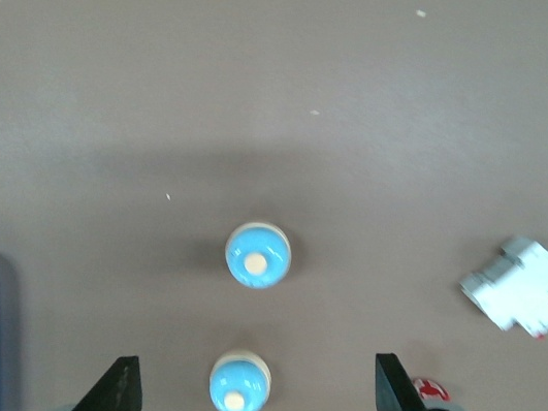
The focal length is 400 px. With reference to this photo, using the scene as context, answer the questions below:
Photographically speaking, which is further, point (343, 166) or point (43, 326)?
point (43, 326)

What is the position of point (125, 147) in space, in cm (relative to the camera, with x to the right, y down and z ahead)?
(-14.8, -5.8, 40.3)

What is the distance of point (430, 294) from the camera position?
39.0 centimetres

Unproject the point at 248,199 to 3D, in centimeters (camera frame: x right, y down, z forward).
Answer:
(-2.5, -0.5, 39.7)

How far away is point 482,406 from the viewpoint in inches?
15.70

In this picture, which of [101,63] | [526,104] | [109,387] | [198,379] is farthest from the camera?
[198,379]

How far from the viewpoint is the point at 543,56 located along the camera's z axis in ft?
1.148

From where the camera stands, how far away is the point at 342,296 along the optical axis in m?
0.400

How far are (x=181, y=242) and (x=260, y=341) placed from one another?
0.435 ft

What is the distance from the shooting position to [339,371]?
16.17 inches

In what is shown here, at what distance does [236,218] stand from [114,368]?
268 mm

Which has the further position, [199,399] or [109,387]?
[199,399]

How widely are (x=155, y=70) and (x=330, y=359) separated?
1.112 feet

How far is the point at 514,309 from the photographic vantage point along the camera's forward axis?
0.351 meters

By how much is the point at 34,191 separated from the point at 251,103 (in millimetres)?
245

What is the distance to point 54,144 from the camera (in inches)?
16.17

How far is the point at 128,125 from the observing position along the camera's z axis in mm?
400

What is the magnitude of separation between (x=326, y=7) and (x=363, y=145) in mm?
129

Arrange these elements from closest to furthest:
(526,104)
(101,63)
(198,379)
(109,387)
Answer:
(109,387) → (526,104) → (101,63) → (198,379)

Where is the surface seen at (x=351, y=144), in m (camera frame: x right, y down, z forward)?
(0.073, -0.058, 0.379)

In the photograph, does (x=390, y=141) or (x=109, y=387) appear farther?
(x=390, y=141)

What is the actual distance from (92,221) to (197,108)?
0.161 metres

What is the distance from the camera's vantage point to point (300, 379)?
0.417 metres
